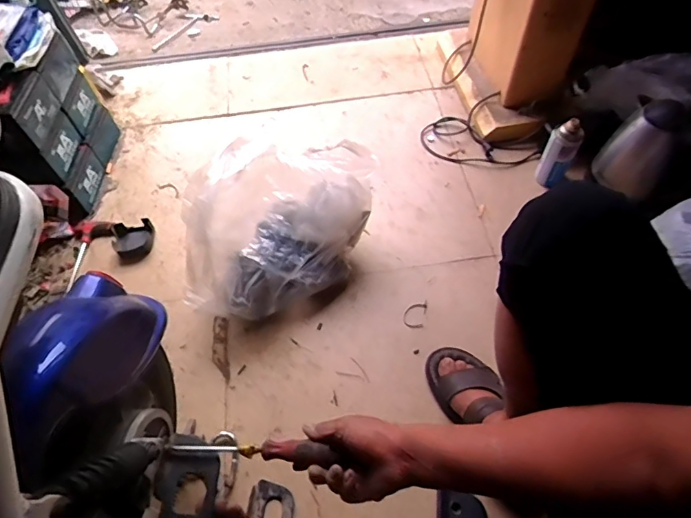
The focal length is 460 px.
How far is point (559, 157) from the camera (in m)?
1.015
